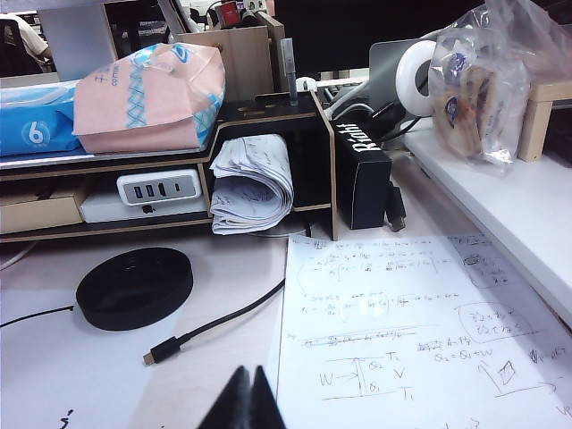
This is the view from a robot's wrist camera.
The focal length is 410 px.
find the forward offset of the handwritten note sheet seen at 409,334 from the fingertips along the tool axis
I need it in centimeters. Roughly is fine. The handwritten note sheet seen at 409,334: 15 centimeters.
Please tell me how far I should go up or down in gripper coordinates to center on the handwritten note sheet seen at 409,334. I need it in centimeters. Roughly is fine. You'd move 16 centimeters down.
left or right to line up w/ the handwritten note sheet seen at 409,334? Confirmed: right.
